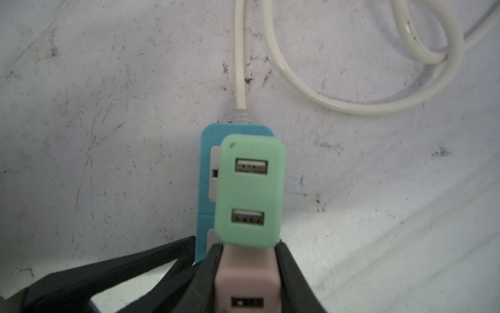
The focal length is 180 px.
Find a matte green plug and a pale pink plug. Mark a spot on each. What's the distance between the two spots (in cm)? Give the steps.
Matte green plug: pixel (250, 190), depth ≈ 6.6 cm
Pale pink plug: pixel (247, 273), depth ≈ 6.7 cm
Gap across the image ≈ 3.0 cm
Depth gap = 6.7 − 6.6 = 0.1 cm
Straight-line distance = √(gap across the image² + depth gap²) = √(3.0² + 0.1²) = 3.0 cm
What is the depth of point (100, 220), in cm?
15.1
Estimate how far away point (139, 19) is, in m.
0.15
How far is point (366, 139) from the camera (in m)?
0.14
